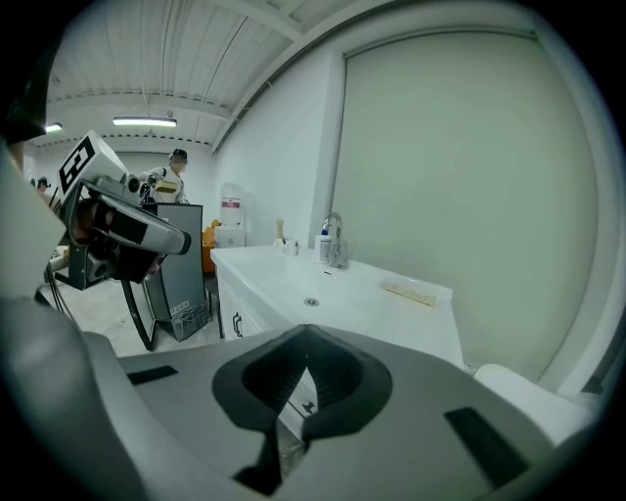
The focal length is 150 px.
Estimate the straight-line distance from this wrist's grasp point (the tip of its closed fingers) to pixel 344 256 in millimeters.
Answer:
557

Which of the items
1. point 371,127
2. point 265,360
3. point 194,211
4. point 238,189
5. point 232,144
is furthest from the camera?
point 232,144

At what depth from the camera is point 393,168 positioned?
25.84 inches

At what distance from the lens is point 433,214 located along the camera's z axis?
554mm

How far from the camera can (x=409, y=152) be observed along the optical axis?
23.08 inches

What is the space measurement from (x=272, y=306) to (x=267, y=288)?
41.4cm

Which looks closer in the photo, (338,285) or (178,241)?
(178,241)

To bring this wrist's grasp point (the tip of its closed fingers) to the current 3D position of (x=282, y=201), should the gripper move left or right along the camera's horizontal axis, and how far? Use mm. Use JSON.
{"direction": "left", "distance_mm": 218}

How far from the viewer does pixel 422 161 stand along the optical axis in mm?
555

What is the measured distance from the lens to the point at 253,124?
145.8 cm

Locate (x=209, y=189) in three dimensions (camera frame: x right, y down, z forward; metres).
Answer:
(-2.580, -1.548, 3.153)

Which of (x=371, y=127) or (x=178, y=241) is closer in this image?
(x=178, y=241)

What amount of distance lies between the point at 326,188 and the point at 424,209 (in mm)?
584

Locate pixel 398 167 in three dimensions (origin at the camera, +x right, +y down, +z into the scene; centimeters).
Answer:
(44.7, -42.6, 63.9)

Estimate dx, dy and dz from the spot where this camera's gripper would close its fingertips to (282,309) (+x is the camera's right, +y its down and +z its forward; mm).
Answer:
(-59, 80, 209)

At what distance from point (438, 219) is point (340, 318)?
2.015ft

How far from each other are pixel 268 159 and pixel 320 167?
2.216ft

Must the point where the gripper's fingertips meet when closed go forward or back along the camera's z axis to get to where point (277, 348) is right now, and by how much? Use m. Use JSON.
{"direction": "back", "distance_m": 0.029}

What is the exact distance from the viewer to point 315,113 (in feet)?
2.598

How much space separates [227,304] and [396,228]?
37.17 inches

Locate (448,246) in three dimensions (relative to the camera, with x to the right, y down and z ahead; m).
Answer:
(0.611, -0.019, 0.520)

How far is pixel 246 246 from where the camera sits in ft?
5.231

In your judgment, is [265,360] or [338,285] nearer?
[265,360]

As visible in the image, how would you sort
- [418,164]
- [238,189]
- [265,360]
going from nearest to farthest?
[265,360] → [418,164] → [238,189]

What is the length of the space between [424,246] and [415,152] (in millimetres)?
471

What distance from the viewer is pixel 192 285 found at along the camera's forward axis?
97.1 centimetres

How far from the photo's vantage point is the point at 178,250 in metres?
0.120
